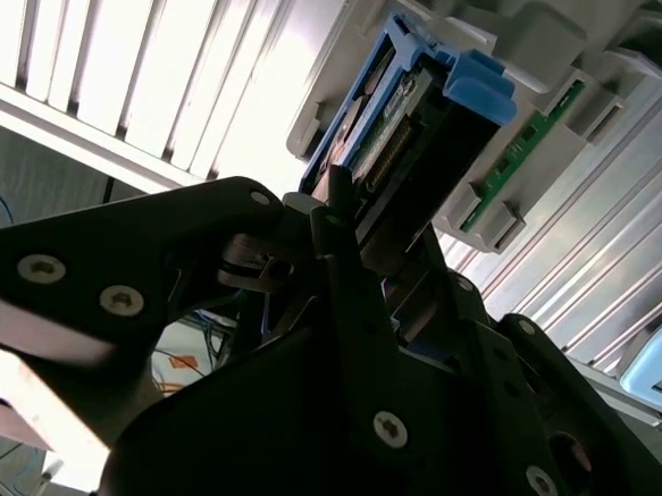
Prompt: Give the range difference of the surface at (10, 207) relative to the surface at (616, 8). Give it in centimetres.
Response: 107.0

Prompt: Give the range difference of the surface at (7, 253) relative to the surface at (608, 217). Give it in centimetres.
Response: -31.3

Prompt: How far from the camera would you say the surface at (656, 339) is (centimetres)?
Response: 40.2

